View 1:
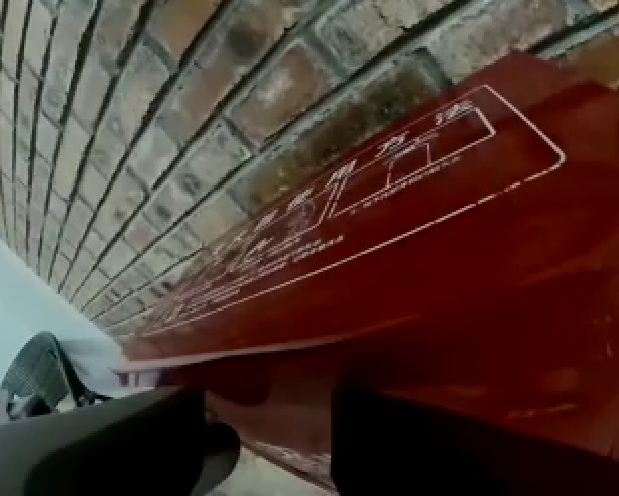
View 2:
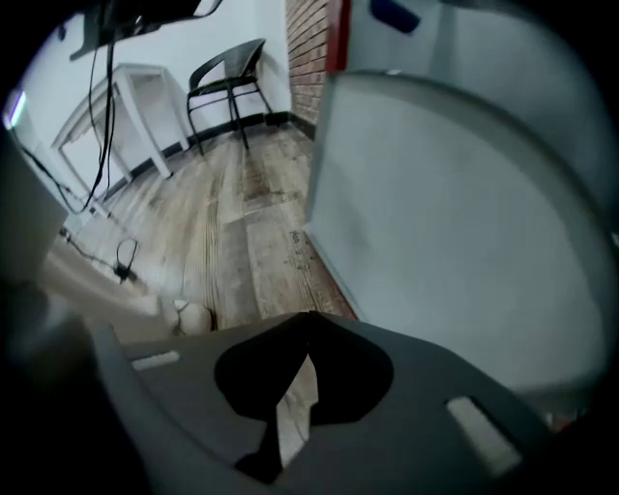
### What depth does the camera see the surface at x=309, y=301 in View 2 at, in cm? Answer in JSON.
{"answer_cm": 29.7}

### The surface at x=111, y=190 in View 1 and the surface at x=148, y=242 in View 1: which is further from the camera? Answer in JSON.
{"answer": "surface at x=148, y=242 in View 1"}

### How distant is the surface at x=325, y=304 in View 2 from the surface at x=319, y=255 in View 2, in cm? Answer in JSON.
{"answer_cm": 11.3}

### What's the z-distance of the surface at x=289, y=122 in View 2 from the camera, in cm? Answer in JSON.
{"answer_cm": 100.5}

